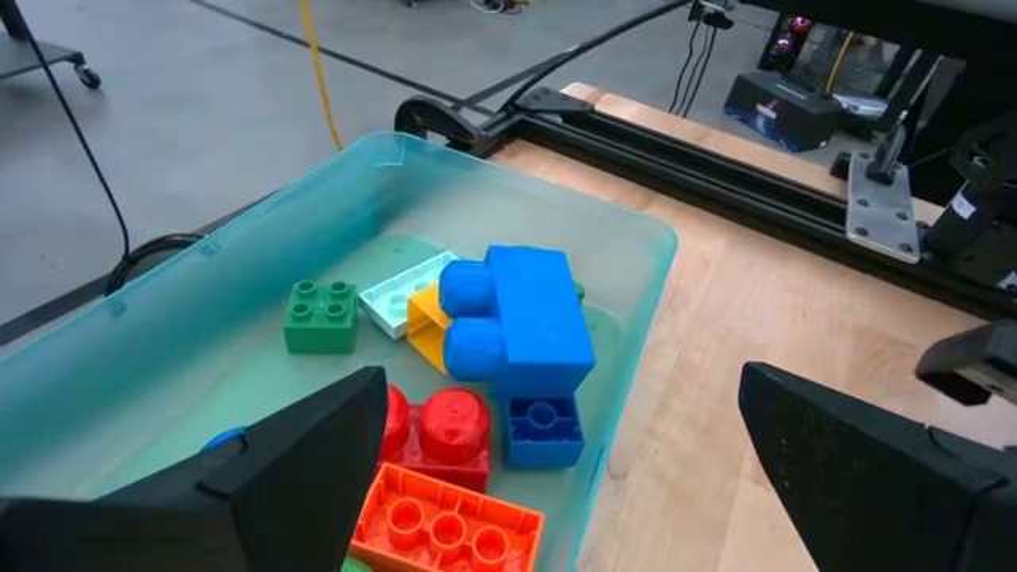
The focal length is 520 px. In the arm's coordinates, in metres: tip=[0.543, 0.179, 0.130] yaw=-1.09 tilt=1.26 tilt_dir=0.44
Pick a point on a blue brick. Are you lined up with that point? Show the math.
Blue brick: pixel (542, 429)
Spot straight below the gripper: (509, 550)
Gap right in the picture: about 0.015 m
Gap up in the picture: about 0.057 m
Picture right, in the arm's axes = (cos(yaw), sin(yaw)) = (cos(-1.09), sin(-1.09)) = (0.462, -0.887)
Picture up, in the arm's axes = (-sin(yaw), cos(yaw)) = (0.887, 0.462)
Move = gap right * picture right + gap up * picture up = 0.015 * (0.462, -0.887) + 0.057 * (0.887, 0.462) = (0.057, 0.013) m
Goal = tip + move = (0.543, 0.179) + (0.057, 0.013) = (0.600, 0.192) m
Length of the move = sqrt(0.057^2 + 0.013^2) = 0.058 m
Lined up (within 0.02 m)? 0.058 >= 0.02, so no
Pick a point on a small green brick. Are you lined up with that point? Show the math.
Small green brick: pixel (323, 320)
Spot straight below the gripper: (509, 550)
Gap right in the picture: about -0.090 m
Gap up in the picture: about 0.116 m
Picture right, in the arm's axes = (cos(yaw), sin(yaw)) = (cos(-1.09), sin(-1.09)) = (0.462, -0.887)
Picture up, in the arm's axes = (-sin(yaw), cos(yaw)) = (0.887, 0.462)
Move = gap right * picture right + gap up * picture up = -0.090 * (0.462, -0.887) + 0.116 * (0.887, 0.462) = (0.061, 0.133) m
Goal = tip + move = (0.543, 0.179) + (0.061, 0.133) = (0.604, 0.312) m
Length of the move = sqrt(0.061^2 + 0.133^2) = 0.146 m
Lined up (within 0.02 m)? 0.146 >= 0.02, so no
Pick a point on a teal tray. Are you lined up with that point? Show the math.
Teal tray: pixel (167, 367)
Spot straight below the gripper: (509, 550)
Gap right in the picture: about -0.147 m
Gap up in the picture: about 0.080 m
Picture right, in the arm's axes = (cos(yaw), sin(yaw)) = (cos(-1.09), sin(-1.09)) = (0.462, -0.887)
Picture up, in the arm's axes = (-sin(yaw), cos(yaw)) = (0.887, 0.462)
Move = gap right * picture right + gap up * picture up = -0.147 * (0.462, -0.887) + 0.080 * (0.887, 0.462) = (0.003, 0.167) m
Goal = tip + move = (0.543, 0.179) + (0.003, 0.167) = (0.546, 0.346) m
Length of the move = sqrt(0.003^2 + 0.167^2) = 0.167 m
Lined up (within 0.02 m)? 0.167 >= 0.02, so no
